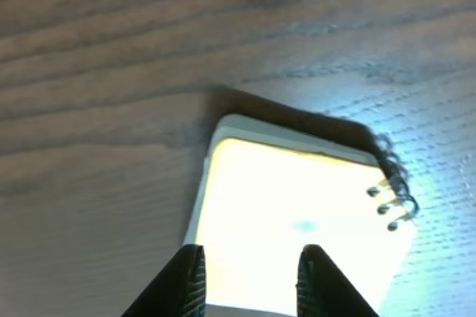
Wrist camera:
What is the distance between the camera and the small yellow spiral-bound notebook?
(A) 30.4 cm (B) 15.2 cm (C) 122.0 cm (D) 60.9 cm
(B) 15.2 cm
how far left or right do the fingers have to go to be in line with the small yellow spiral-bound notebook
Right: 1.8 cm
